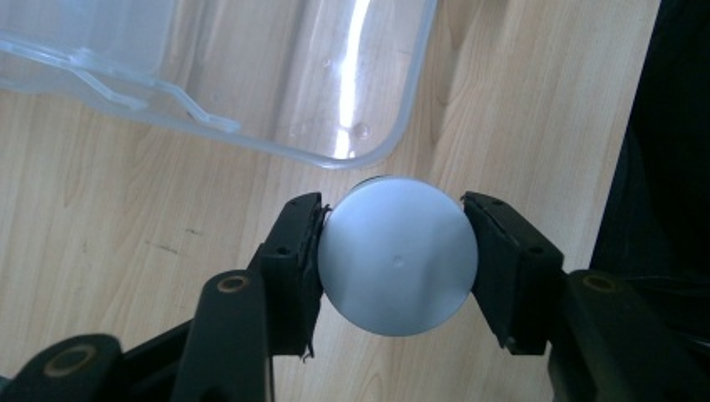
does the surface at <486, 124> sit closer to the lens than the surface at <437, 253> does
no
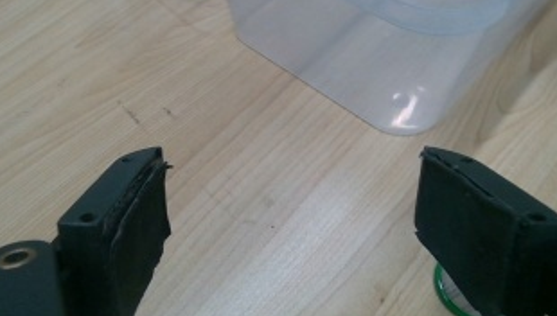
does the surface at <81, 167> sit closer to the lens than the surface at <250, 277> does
no
